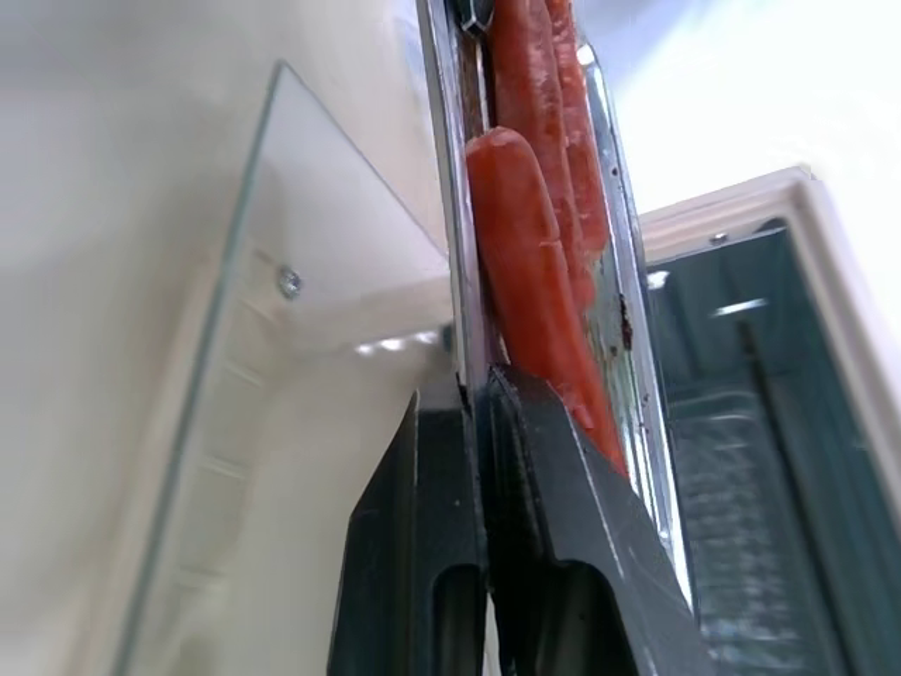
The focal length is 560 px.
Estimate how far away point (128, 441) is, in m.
0.156
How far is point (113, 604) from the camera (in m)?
0.141
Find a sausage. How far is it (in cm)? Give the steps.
Pixel: (517, 235)
Endpoints: (498, 319), (571, 298)
Size in the image = √((571 − 498)² + (319 − 298)²) = 76 px
Real size ≈ 1.4 cm
Depth = focal length × real size / size in the image = 560 × 1.4 / 76 = 10.3 cm
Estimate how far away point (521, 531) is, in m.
0.063
